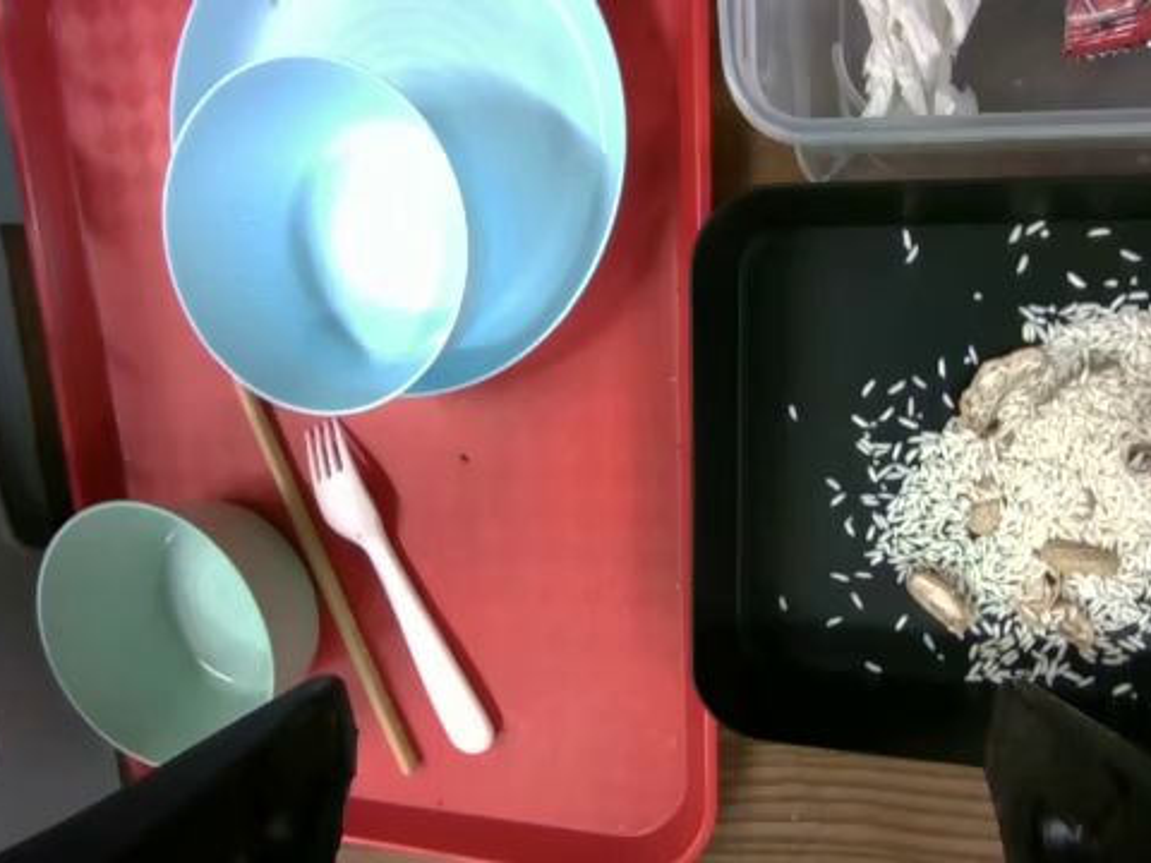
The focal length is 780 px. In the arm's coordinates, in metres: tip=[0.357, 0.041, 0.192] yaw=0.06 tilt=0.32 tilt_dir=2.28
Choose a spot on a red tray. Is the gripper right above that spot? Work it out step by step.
Red tray: pixel (535, 463)
Where the gripper would land: (780, 433)
Offset right in the picture ≈ -0.097 m
Offset up in the picture ≈ -0.017 m
Picture right, in the arm's axes = (cos(yaw), sin(yaw)) = (cos(0.06), sin(0.06)) = (0.998, 0.060)
Picture up, in the arm's axes = (-sin(yaw), cos(yaw)) = (-0.060, 0.998)
Move = offset right · picture right + offset up · picture up = -0.097 · (0.998, 0.060) + (-0.017) · (-0.060, 0.998) = (-0.096, -0.023) m
New position = tip + move = (0.357, 0.041) + (-0.096, -0.023) = (0.261, 0.018) m
Length of the move = √((-0.096)² + (-0.023)²) = 0.099 m
Lined up (within 0.02 m)? 0.099 ≥ 0.02, so no
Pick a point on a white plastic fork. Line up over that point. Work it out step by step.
White plastic fork: pixel (344, 495)
Where the gripper would land: (780, 433)
Offset right in the picture ≈ -0.179 m
Offset up in the picture ≈ -0.032 m
Picture right, in the arm's axes = (cos(yaw), sin(yaw)) = (cos(0.06), sin(0.06)) = (0.998, 0.060)
Picture up, in the arm's axes = (-sin(yaw), cos(yaw)) = (-0.060, 0.998)
Move = offset right · picture right + offset up · picture up = -0.179 · (0.998, 0.060) + (-0.032) · (-0.060, 0.998) = (-0.177, -0.043) m
New position = tip + move = (0.357, 0.041) + (-0.177, -0.043) = (0.180, -0.002) m
Length of the move = √((-0.177)² + (-0.043)²) = 0.182 m
Lined up before moving (within 0.02 m)? 0.182 ≥ 0.02, so no
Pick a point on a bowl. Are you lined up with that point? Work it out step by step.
Bowl: pixel (178, 612)
Where the gripper would land: (780, 433)
Offset right in the picture ≈ -0.280 m
Offset up in the picture ≈ -0.098 m
Picture right, in the arm's axes = (cos(yaw), sin(yaw)) = (cos(0.06), sin(0.06)) = (0.998, 0.060)
Picture up, in the arm's axes = (-sin(yaw), cos(yaw)) = (-0.060, 0.998)
Move = offset right · picture right + offset up · picture up = -0.280 · (0.998, 0.060) + (-0.098) · (-0.060, 0.998) = (-0.274, -0.115) m
New position = tip + move = (0.357, 0.041) + (-0.274, -0.115) = (0.083, -0.074) m
Length of the move = √((-0.274)² + (-0.115)²) = 0.297 m
Lined up (within 0.02 m)? 0.297 ≥ 0.02, so no
